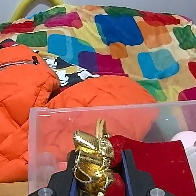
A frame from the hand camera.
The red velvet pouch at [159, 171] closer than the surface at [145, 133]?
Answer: yes
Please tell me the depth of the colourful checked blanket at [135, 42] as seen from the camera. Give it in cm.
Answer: Somewhere near 65.0 cm.
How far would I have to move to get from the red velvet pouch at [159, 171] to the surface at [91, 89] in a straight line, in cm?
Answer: About 20.1 cm, straight-line.
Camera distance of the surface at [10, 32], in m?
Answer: 0.653 m or so.
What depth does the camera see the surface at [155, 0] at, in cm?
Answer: About 152.9 cm.
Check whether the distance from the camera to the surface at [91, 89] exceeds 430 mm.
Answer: no
